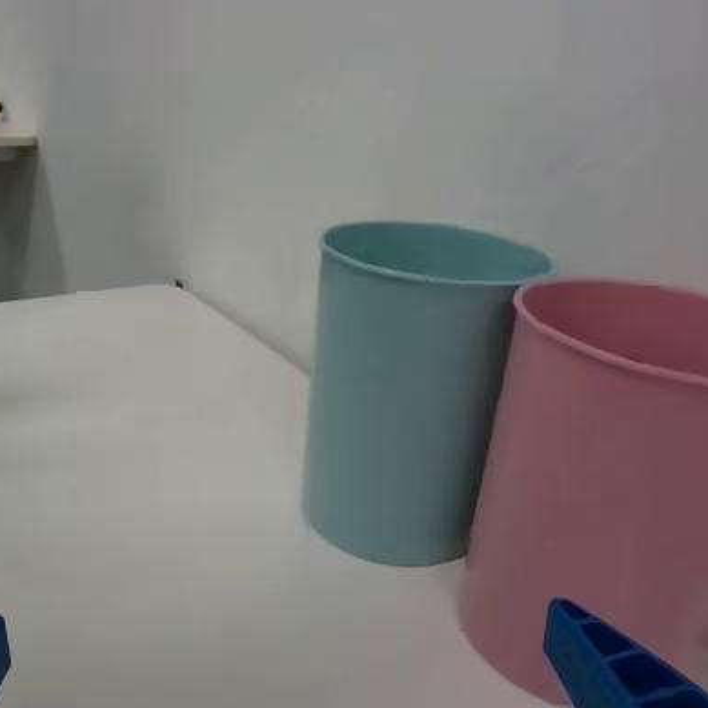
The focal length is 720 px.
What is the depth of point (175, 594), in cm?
49.2
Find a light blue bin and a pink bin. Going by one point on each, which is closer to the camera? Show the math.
Light blue bin: at (412, 350), depth ≈ 45.2 cm
Pink bin: at (603, 459), depth ≈ 35.5 cm
Comparison: 35.5 < 45.2
Closer to the camera: pink bin
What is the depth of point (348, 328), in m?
0.474
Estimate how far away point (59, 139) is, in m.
1.460
